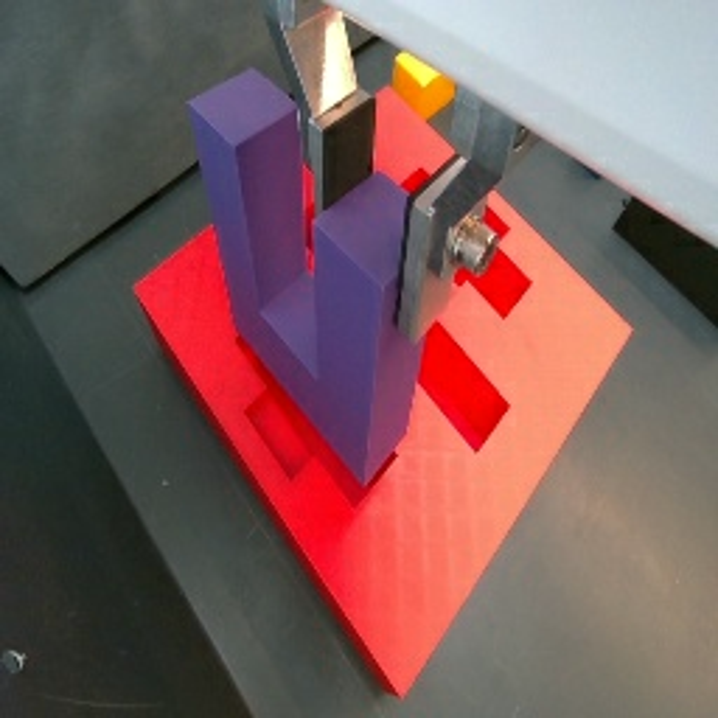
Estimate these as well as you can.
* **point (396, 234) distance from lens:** 13.6 centimeters
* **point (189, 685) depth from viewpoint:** 21.5 centimeters
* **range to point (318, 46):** 12.1 centimeters
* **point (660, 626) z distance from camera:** 27.5 centimeters
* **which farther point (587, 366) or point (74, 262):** point (74, 262)
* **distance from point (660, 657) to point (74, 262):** 45.3 centimeters
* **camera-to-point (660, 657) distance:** 26.8 centimeters
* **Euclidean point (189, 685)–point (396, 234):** 19.3 centimeters
